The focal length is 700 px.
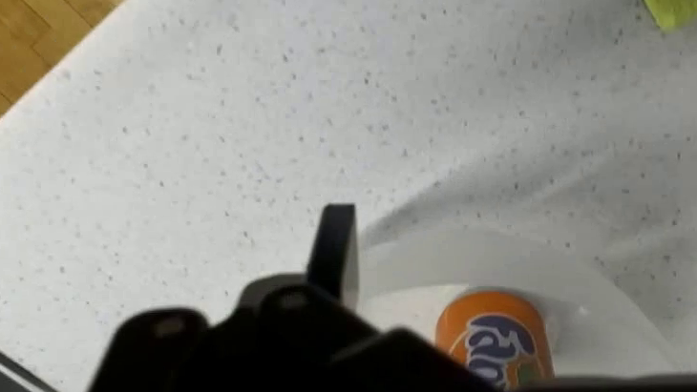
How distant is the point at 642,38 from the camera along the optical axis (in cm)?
28.4

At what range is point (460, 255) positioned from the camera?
1.144 feet

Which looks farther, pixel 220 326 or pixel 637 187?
pixel 637 187

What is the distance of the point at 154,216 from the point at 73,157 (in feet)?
0.153

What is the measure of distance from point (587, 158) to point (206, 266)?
199 mm

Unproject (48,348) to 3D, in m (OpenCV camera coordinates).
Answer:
(-0.167, 0.085, 0.416)

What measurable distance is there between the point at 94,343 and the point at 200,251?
0.309 feet

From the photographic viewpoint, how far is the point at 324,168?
0.334 metres

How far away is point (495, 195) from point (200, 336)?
0.239 meters

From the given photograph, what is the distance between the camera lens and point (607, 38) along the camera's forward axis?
0.286 metres

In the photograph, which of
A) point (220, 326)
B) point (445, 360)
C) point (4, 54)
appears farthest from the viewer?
point (4, 54)

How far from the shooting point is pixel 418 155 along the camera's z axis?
1.065ft

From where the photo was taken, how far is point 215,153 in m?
0.337

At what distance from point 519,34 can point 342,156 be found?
0.325ft

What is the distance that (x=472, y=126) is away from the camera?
1.029ft

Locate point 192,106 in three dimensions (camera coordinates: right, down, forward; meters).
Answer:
(-0.071, -0.041, 0.327)

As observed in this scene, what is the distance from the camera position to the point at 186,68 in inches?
12.50

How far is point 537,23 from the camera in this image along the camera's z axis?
286 mm

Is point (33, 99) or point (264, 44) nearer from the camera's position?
point (264, 44)

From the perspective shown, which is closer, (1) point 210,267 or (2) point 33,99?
(2) point 33,99

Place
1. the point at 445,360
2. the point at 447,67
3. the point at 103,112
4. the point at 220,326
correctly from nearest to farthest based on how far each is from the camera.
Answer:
1. the point at 445,360
2. the point at 220,326
3. the point at 447,67
4. the point at 103,112

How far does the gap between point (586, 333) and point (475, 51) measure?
0.546 feet

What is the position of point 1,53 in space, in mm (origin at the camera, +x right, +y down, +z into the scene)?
(-583, -243, 1233)
